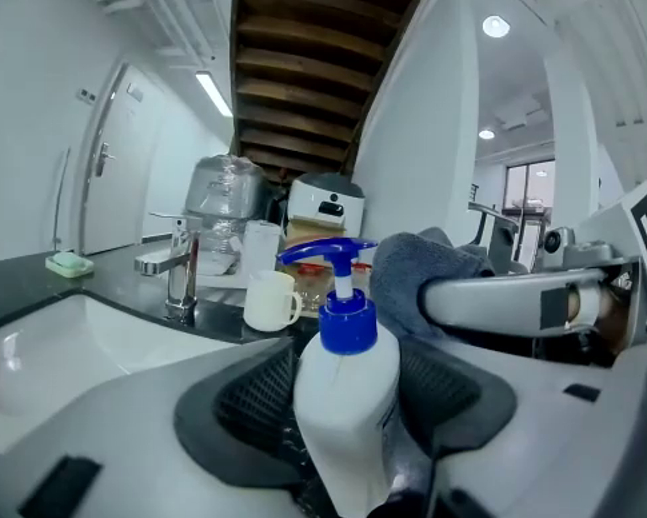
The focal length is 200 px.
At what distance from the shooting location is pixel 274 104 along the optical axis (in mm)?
1603

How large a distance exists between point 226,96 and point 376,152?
2.679m

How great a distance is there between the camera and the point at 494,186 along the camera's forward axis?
16.602 feet

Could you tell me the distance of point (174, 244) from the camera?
32.7 cm

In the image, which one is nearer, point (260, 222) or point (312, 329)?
point (312, 329)

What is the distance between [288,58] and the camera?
3.833 feet

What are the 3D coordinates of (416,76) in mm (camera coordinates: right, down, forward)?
(590, -1193, 925)

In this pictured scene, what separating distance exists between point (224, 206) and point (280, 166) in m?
1.212

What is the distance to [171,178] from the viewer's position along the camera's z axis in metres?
2.584

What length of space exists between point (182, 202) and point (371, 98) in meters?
3.290

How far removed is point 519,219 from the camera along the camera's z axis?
4.458m

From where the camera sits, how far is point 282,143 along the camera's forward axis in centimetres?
194.8

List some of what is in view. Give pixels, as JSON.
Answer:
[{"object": "soap dispenser", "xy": [347, 401]}]

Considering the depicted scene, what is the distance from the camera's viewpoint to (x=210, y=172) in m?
1.196

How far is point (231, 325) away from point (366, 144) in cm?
218.3

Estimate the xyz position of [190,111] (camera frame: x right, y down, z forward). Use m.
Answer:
(-2.231, -2.303, 2.477)

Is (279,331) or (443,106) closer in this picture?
(279,331)

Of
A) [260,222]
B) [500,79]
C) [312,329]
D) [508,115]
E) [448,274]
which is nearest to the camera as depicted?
[448,274]
